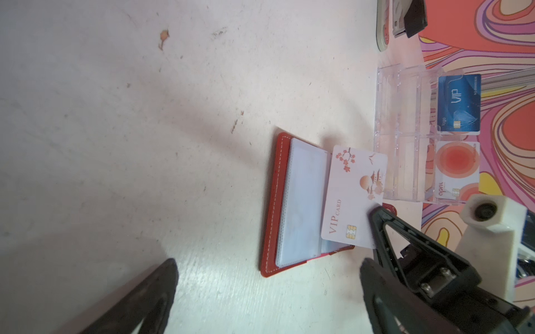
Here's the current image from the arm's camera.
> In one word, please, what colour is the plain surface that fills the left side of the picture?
White
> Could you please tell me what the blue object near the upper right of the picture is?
It is a blue card marked "VIP".
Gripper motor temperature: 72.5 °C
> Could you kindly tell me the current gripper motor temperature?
It is 72.5 °C.
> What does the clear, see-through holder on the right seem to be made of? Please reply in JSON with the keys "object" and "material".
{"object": "clear holder", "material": "plastic"}
> Determine whether the pale card @ (352, 191) is wider than 8.2 centimeters.
no
> How far does the blue card @ (460, 101) extend at its longest?
8.3 centimeters
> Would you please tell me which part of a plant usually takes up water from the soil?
The roots usually take up water from the soil.
